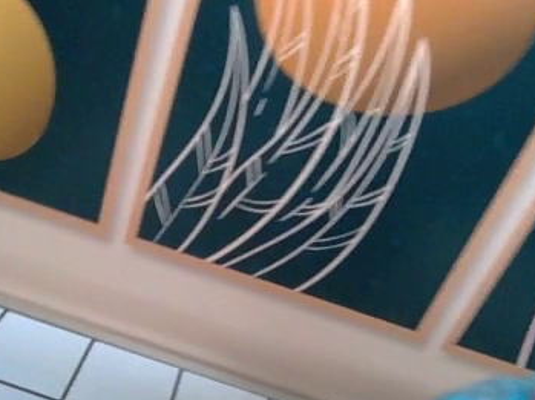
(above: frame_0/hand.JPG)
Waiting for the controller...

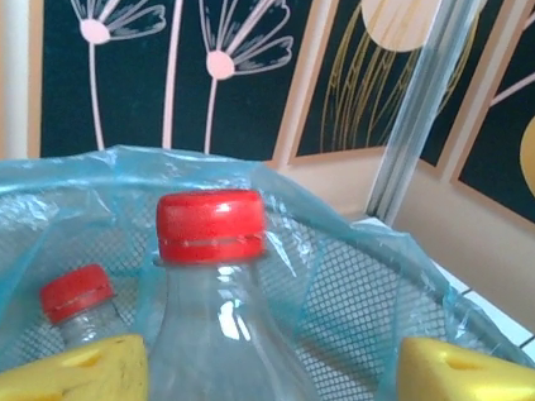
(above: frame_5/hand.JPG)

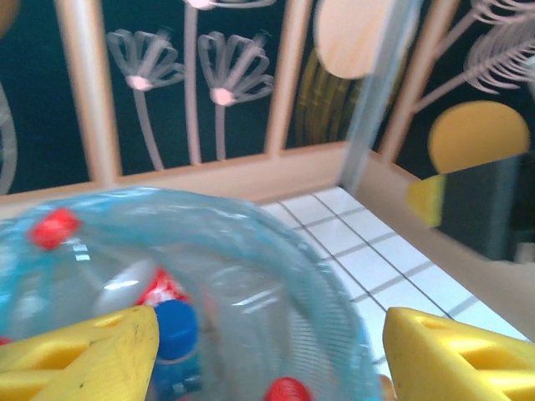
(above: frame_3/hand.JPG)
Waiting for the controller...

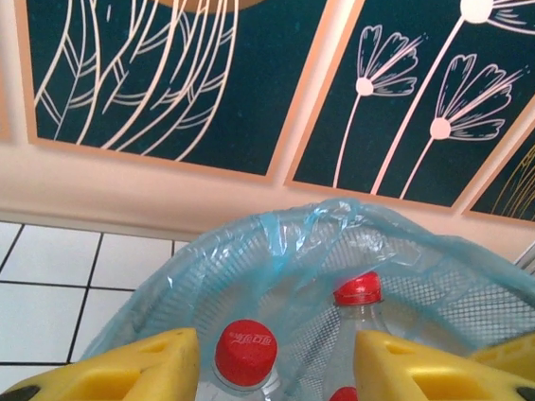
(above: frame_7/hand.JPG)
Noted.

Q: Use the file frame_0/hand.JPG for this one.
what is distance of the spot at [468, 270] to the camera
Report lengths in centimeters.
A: 61.0
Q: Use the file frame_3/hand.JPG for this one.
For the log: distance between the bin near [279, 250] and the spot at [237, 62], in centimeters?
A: 43.4
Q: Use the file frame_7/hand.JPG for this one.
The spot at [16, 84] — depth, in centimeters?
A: 43.7
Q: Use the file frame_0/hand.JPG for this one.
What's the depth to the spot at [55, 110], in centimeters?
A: 57.2
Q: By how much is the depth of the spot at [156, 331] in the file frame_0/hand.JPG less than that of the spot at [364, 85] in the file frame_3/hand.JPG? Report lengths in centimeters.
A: 11.3
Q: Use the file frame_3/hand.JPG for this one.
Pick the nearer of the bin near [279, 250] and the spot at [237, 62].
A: bin near [279, 250]
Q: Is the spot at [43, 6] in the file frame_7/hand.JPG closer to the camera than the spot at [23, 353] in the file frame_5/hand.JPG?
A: no
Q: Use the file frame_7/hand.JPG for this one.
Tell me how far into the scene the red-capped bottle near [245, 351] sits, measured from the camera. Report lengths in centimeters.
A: 18.0
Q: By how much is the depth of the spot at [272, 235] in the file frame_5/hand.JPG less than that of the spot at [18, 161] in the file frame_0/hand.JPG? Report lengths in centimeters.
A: 35.5
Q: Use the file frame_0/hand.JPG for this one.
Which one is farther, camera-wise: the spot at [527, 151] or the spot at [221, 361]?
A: spot at [221, 361]
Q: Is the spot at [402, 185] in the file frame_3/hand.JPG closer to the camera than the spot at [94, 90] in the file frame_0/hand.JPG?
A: no
